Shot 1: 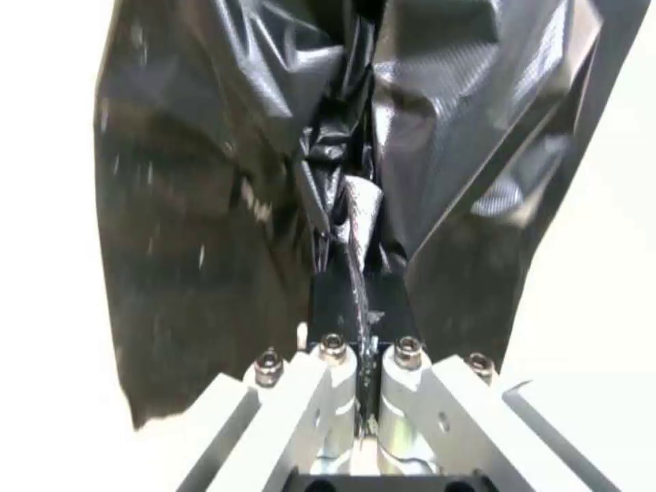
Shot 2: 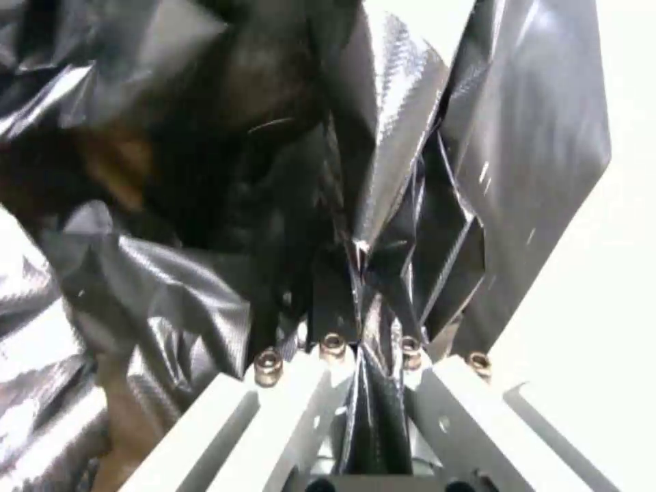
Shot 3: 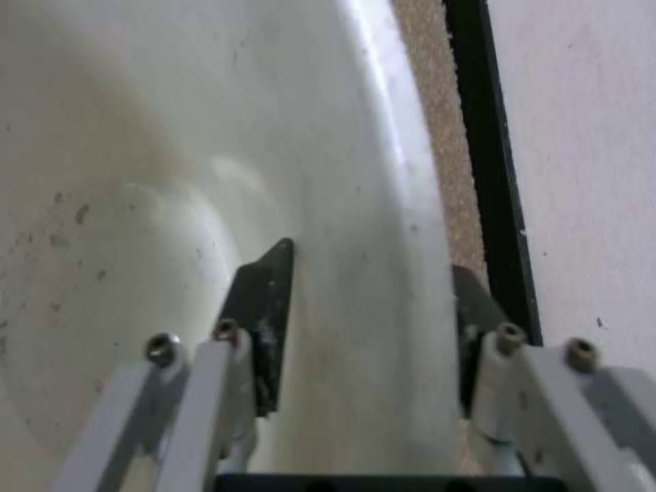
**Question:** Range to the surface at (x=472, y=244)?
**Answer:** 15.3 inches.

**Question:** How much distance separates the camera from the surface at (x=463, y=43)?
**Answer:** 14.9 inches.

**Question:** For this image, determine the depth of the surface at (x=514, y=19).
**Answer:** 13.0 inches.

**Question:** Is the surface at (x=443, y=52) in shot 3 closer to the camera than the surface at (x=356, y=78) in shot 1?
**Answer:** No.

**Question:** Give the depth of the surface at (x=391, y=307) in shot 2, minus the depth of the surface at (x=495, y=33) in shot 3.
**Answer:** -9.3 inches.

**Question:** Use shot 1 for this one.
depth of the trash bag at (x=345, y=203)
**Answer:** 5.0 inches.

